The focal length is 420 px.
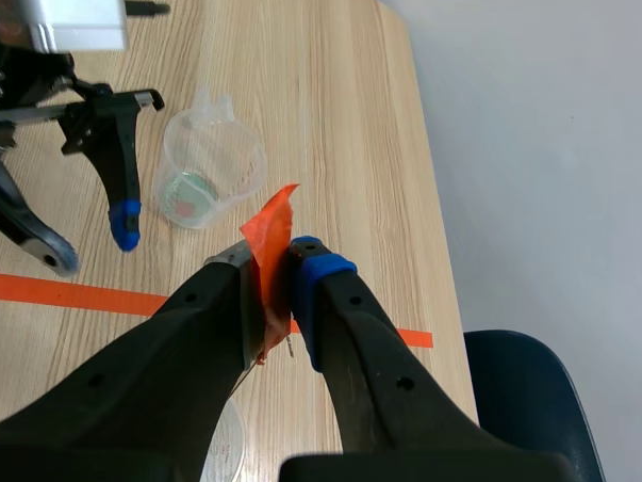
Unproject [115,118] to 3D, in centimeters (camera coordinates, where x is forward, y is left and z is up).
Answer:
(24.1, 11.9, 7.1)

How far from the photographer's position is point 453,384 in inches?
20.93

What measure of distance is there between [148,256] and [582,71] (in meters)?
0.804

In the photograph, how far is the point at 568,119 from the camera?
814mm

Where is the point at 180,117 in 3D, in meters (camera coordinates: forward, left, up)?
(0.373, 0.126, 0.110)

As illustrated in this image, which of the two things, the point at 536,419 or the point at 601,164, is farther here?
the point at 601,164

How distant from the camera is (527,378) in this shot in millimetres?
549

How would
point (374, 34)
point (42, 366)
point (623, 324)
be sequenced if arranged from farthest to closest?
point (623, 324), point (374, 34), point (42, 366)

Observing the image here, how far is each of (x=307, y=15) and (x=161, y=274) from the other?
497 millimetres

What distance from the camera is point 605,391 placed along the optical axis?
4.062ft

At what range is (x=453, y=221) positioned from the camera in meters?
1.101

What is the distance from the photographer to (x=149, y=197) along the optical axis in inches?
15.96

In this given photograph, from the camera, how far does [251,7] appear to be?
59.7cm

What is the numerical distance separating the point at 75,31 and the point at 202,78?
1.169ft

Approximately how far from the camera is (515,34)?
0.763 metres

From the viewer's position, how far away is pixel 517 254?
107.0 centimetres

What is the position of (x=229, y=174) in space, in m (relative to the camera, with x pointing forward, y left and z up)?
(0.459, 0.101, 0.073)

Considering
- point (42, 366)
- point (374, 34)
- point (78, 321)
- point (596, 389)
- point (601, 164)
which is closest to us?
point (42, 366)

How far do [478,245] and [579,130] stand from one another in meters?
0.387

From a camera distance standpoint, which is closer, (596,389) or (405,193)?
(405,193)

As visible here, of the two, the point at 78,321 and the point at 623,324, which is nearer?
the point at 78,321

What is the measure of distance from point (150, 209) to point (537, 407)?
52.4cm

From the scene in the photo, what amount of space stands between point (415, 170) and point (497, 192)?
16.47 inches
